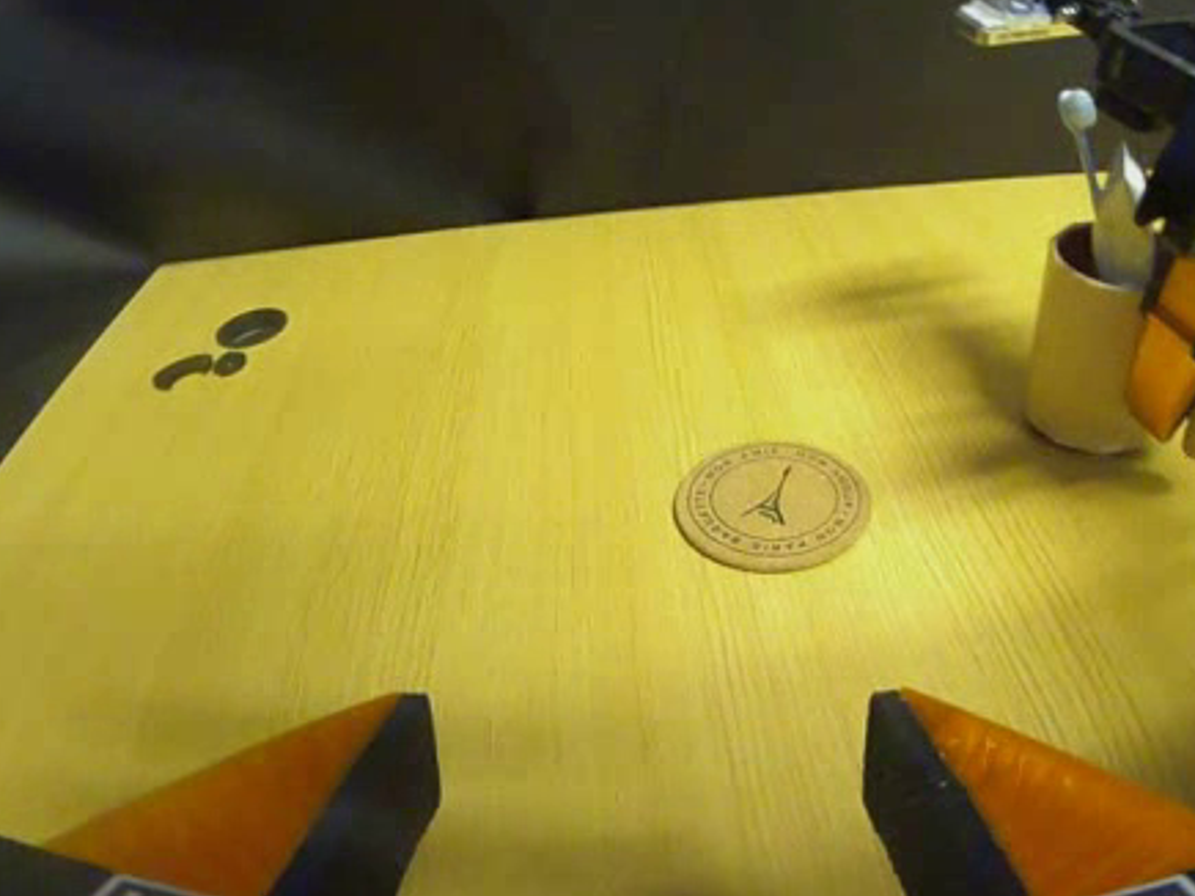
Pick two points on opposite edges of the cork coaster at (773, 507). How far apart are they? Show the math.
Physical span ≈ 8.9 cm
Edges: (674, 508), (869, 508)
Span in the image = 869 - 674 = 195 px
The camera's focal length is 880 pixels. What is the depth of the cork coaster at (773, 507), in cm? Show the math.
Distance = focal length * physical span / span in the image = 880 * 8.9 / 195 = 40.2 cm
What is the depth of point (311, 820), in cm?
9.8
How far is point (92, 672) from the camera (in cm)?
30.7
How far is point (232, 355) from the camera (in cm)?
53.7
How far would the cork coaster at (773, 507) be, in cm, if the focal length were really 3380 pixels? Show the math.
Distance = focal length * physical span / span in the image = 3380 * 8.9 / 195 = 154.3 cm
